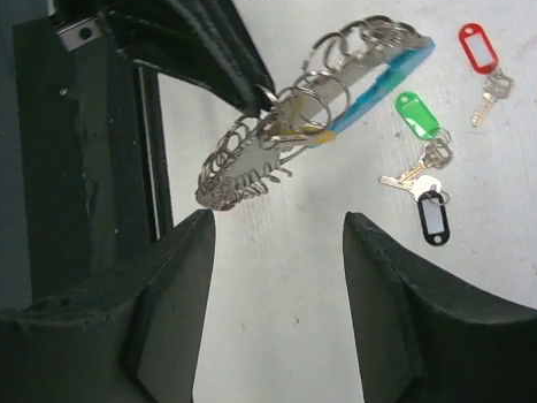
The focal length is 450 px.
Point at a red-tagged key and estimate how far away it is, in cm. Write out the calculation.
Position in the image: (475, 40)
Opposite edges: (466, 24), (490, 72)
Size in the image = sqrt((490 - 466)**2 + (72 - 24)**2) = 54 px
Real size ~ 4.8 cm
Distance = focal length * real size / size in the image = 450 * 4.8 / 54 = 40.0 cm
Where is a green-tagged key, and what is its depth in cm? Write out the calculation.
Position in the image: (411, 108)
Opposite edges: (400, 95), (434, 136)
Size in the image = sqrt((434 - 400)**2 + (136 - 95)**2) = 53 px
Real size ~ 4.7 cm
Distance = focal length * real size / size in the image = 450 * 4.7 / 53 = 39.9 cm
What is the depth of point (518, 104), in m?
0.394
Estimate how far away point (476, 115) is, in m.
0.398
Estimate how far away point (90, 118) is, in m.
0.463
